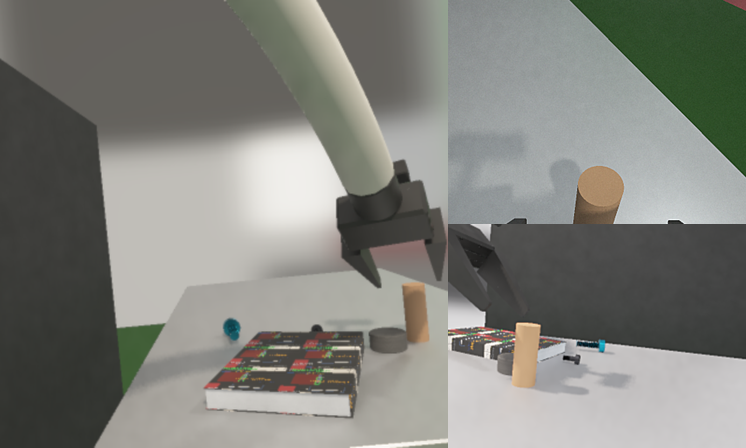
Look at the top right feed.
### is the cylinder seen at [596, 209] further away than 3.2 in from cam
A: No
B: Yes
B: Yes

### Tell me how far into the scene point [551, 170] sits, measured from the camera.
A: 10.7 in
B: 5.8 in
C: 19.8 in
A: 10.7 in

### Note to self: check how much farther point [683, 76] is from the camera than point [633, 110].
A: 332.2 in
B: 78.5 in
C: 38.1 in
D: 161.5 in
B: 78.5 in

### point [659, 142] vs point [730, 76], which is further away
A: point [730, 76]
B: point [659, 142]
A: point [730, 76]

### In the actual world, point [551, 170] is how far from the cylinder seen at [596, 209]?
A: 4.8 in
B: 7.9 in
A: 4.8 in

### More than 6.8 in between the camera and point [674, 152]?
A: No
B: Yes
B: Yes

### What's the range from the camera to point [703, 156]?
A: 2.3 in
B: 12.3 in
C: 4.0 in
D: 7.0 in
B: 12.3 in

### If you measured straight from point [633, 110] to point [659, 142] with a ruler, what would you get?
A: 3.8 in
B: 5.6 in
C: 2.6 in
C: 2.6 in

